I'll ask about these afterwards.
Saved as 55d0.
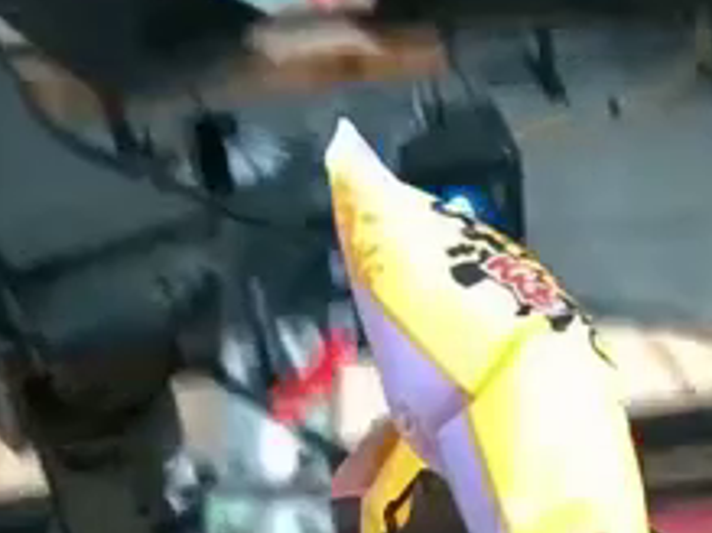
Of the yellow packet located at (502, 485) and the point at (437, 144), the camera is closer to the yellow packet located at (502, 485).
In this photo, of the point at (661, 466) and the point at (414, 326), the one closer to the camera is the point at (414, 326).
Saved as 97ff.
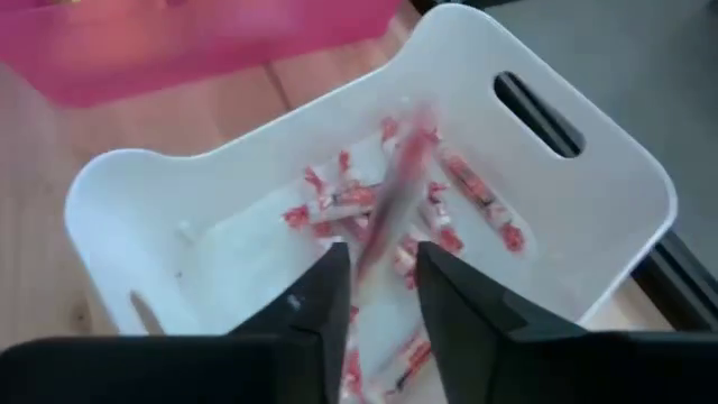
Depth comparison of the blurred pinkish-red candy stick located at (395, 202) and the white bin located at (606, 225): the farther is the blurred pinkish-red candy stick.
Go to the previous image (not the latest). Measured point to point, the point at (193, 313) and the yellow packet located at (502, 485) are 306 millimeters apart.
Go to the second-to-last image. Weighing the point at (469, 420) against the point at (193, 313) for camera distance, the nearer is the point at (469, 420).
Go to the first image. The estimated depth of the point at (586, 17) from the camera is 168 millimeters.
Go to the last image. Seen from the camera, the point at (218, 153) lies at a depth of 154 millimeters.
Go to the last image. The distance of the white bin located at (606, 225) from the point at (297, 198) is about 150 millimeters.
